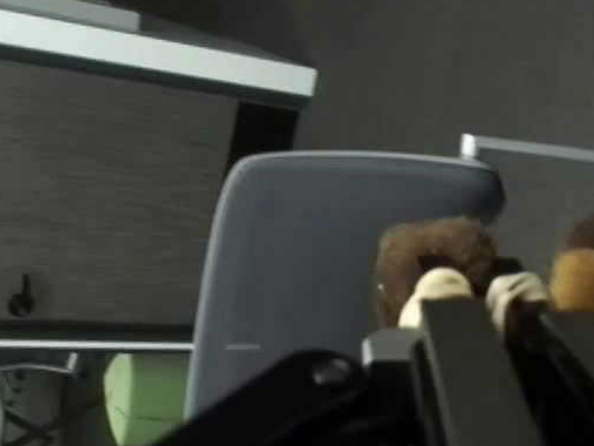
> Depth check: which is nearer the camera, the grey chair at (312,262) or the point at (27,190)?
the grey chair at (312,262)
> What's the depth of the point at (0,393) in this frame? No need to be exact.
3.9 m
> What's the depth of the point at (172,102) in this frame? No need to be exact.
2.5 m
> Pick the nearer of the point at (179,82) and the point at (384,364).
the point at (384,364)
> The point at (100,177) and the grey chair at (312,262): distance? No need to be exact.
1.7 m
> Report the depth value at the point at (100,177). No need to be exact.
2.5 m
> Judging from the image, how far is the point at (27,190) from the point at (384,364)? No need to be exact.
2.4 m
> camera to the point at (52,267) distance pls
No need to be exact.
2.5 m
